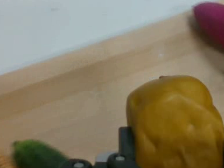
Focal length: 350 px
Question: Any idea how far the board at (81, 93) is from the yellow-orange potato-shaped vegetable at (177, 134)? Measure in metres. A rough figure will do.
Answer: Straight line: 0.20 metres.

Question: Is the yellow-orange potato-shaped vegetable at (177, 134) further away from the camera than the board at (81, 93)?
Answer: No.

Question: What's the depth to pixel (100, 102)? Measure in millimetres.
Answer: About 343 millimetres.

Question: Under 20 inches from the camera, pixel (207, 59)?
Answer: Yes.

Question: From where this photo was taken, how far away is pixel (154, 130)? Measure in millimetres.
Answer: Looks like 161 millimetres.

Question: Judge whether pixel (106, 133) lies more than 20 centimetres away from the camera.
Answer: Yes.

